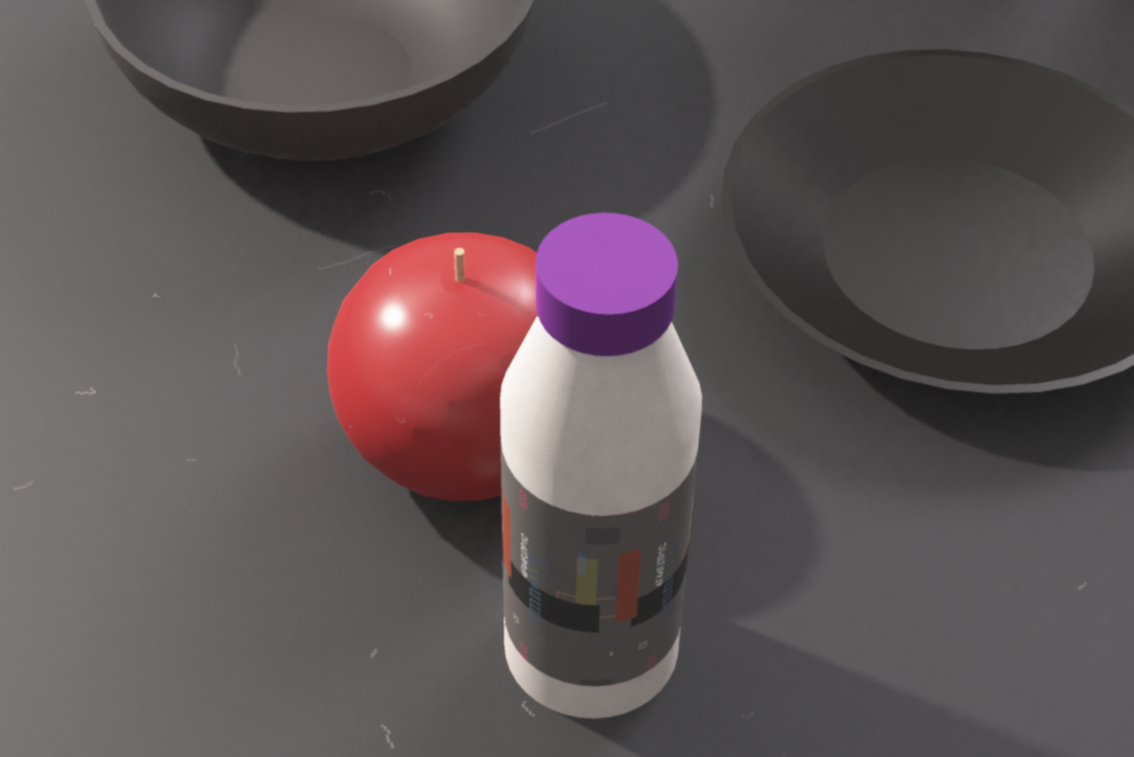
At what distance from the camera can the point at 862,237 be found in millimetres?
634

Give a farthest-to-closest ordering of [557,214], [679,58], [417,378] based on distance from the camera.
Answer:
[679,58], [557,214], [417,378]

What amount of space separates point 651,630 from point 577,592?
29 mm

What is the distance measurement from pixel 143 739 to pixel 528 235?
0.21 meters

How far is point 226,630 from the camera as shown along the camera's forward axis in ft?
1.77

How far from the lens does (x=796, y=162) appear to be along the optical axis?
2.109 ft

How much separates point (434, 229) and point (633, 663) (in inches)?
7.33

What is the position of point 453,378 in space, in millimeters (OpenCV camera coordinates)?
(-29, 0, 520)

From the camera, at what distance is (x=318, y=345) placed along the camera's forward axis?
60.6cm

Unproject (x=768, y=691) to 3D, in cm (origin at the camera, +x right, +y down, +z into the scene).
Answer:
(5.2, 8.1, 52.8)

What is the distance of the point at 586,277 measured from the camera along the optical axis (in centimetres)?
42.7

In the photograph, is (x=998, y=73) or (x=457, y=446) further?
(x=998, y=73)

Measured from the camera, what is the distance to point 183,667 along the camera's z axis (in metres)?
0.53

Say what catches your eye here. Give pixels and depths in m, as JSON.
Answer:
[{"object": "bottle", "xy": [598, 472], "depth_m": 0.447}]

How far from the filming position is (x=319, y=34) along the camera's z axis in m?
0.69

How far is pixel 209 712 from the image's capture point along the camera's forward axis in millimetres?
522

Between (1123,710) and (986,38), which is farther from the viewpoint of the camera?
(986,38)

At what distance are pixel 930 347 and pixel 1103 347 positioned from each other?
1.94 inches
